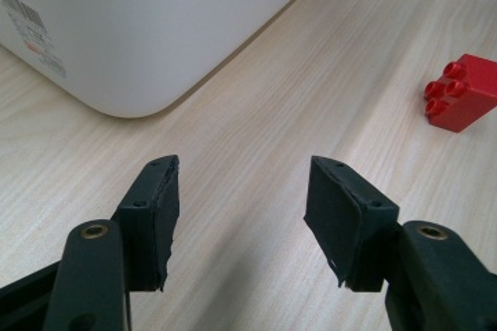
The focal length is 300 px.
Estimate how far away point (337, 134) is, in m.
0.175
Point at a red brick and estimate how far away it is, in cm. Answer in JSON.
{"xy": [465, 93], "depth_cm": 16.2}
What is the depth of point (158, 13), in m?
0.111
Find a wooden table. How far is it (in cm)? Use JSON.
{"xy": [11, 171], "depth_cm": 14.3}
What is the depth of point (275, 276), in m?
0.131
